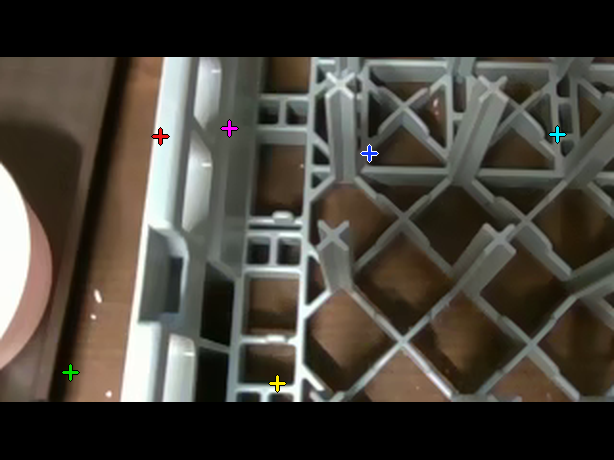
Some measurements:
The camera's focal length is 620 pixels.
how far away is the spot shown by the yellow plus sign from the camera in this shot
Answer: The camera is 26.9 cm from the spot shown by the yellow plus sign.
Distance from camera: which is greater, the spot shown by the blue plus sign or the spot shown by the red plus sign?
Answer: The more distant is the spot shown by the blue plus sign.
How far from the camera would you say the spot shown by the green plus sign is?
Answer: Depth: 29.0 cm.
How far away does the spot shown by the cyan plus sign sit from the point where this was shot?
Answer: Its depth is about 28.1 cm.
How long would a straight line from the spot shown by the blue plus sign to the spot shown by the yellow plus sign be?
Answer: Around 11.3 cm, point to point.
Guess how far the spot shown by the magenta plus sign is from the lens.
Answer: About 26.0 cm from the camera.
